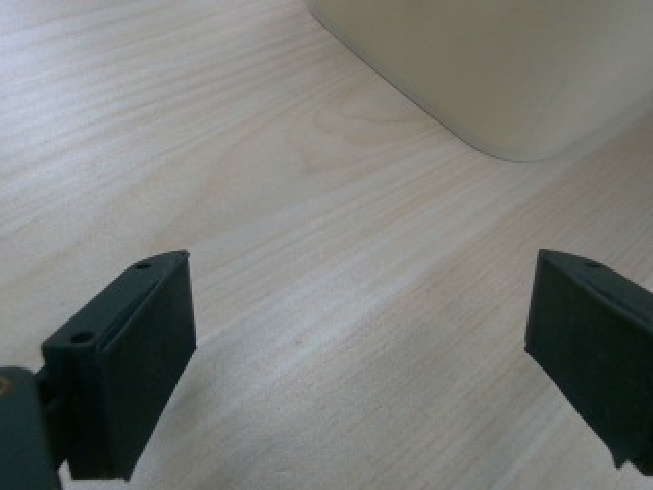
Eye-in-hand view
need distance pixel column 131, row 446 to pixel column 78, row 362
Answer in metres. Tell me briefly. My estimate is 0.018 m.
Can you measure pixel column 400, row 462 to pixel column 327, row 409? Answer in metres. Tell me briefly. Best guess: 0.022 m.
Between pixel column 152, row 52 and pixel column 131, row 446, which is further from where the shot was taken? Tell me briefly. Pixel column 152, row 52, by depth.
I'm wondering how far pixel column 211, row 333 is from pixel column 315, row 156. Answer in metres. Tell me briefly. I get 0.074 m.
Between pixel column 327, row 409 and pixel column 315, row 156, which is further from where the shot was taken? Tell me briefly. Pixel column 315, row 156 is more distant.
Is it the case that pixel column 78, row 362 is closer to the camera than pixel column 400, row 462? yep
